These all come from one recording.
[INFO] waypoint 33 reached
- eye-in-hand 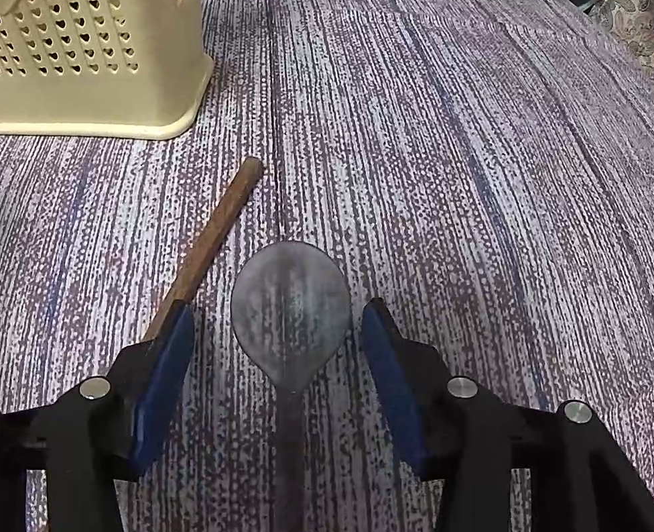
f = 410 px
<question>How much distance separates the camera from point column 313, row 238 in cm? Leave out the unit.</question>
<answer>14.4</answer>
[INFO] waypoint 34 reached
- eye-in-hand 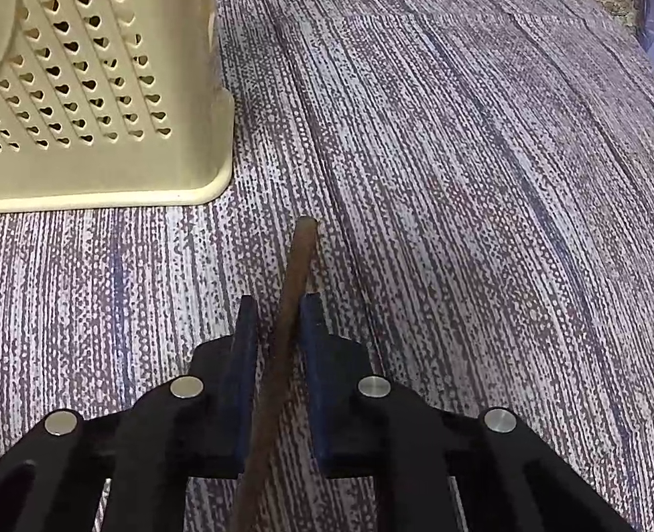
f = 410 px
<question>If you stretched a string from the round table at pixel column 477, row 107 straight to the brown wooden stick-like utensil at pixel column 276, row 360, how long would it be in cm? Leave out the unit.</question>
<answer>14.5</answer>
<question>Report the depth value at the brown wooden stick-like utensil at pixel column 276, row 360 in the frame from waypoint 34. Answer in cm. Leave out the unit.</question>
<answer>12.5</answer>
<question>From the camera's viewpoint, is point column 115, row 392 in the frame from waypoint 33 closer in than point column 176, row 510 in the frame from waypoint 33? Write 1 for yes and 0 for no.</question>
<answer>1</answer>
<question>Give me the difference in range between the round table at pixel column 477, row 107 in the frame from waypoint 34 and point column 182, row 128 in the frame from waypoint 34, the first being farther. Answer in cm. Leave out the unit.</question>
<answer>6.6</answer>
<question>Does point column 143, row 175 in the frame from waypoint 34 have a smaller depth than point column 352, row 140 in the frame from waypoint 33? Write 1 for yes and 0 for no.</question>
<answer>1</answer>
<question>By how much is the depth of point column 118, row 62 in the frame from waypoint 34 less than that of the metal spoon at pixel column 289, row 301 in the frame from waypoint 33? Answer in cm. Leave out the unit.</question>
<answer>4.3</answer>
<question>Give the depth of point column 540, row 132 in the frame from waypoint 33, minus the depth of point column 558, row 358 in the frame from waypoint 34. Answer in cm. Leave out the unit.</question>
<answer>5.1</answer>
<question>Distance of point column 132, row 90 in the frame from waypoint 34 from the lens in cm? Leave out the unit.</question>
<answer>9.4</answer>
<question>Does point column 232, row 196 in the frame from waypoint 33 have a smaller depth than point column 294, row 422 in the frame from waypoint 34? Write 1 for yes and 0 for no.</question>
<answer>0</answer>
